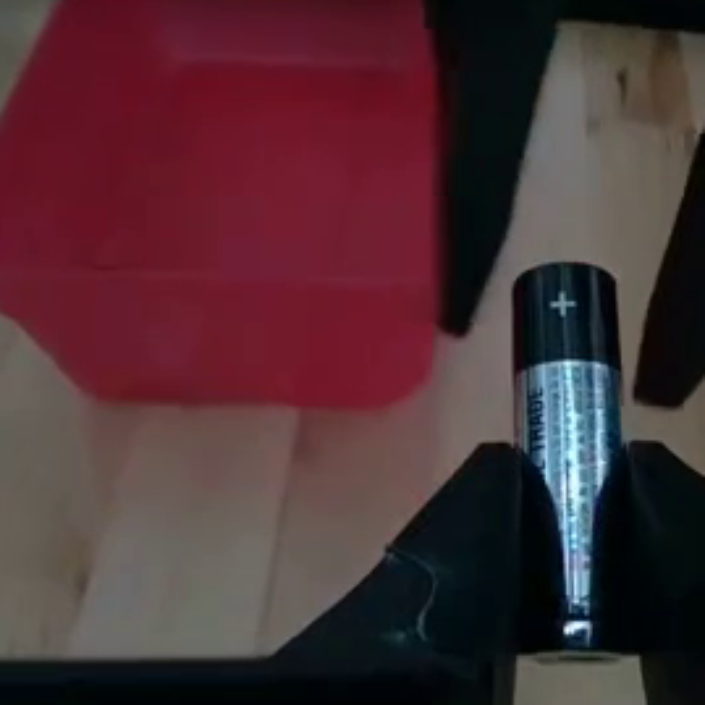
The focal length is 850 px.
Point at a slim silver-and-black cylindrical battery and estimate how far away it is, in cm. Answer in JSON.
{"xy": [564, 292], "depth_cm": 11.3}
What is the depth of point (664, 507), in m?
0.085
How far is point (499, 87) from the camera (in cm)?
11.7
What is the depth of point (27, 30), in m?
0.362
